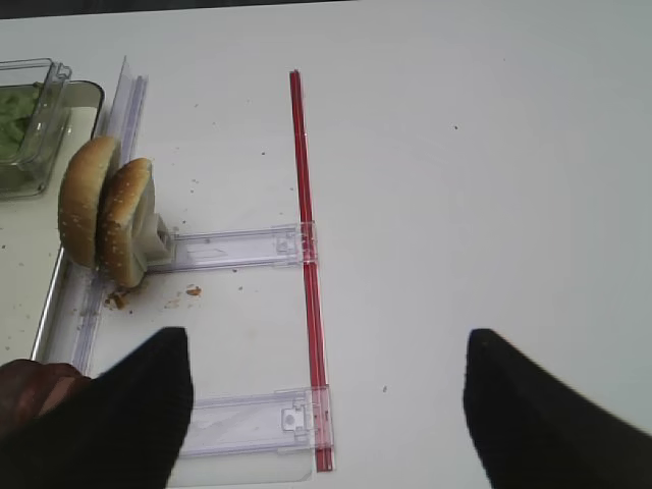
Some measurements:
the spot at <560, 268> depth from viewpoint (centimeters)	36.0
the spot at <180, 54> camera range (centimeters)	50.6
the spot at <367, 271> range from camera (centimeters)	36.9
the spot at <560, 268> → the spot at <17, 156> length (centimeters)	41.7
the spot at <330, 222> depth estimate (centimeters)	39.2
